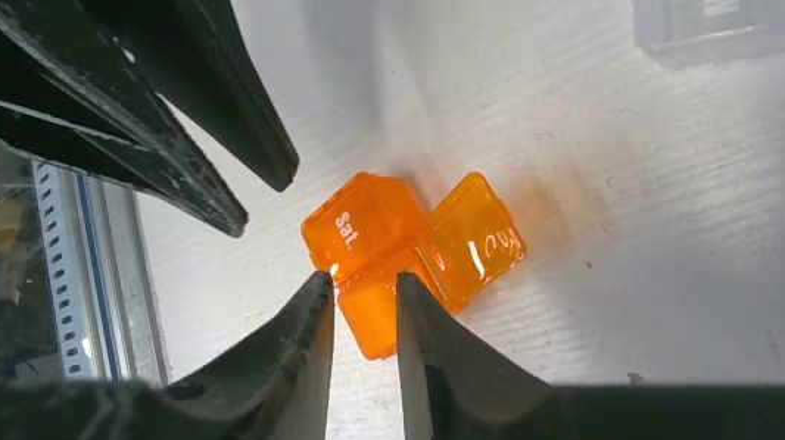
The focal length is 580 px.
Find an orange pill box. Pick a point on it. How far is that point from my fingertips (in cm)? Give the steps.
Where the fingertips would meet: at (364, 284), depth ≈ 14.9 cm
Orange pill box: at (373, 233), depth ≈ 19.5 cm
Ahead = object depth - fingertip depth = 19.5 - 14.9 = 4.6 cm
Right of the fingertips ≈ 0.2 cm
Down from the fingertips ≈ -1.2 cm
Distance = √(ahead² + right² + down²) = √(4.6² + 0.2² + (-1.2)²) = 4.8 cm
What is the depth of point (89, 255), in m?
0.356
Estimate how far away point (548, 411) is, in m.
0.039
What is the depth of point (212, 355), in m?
0.285
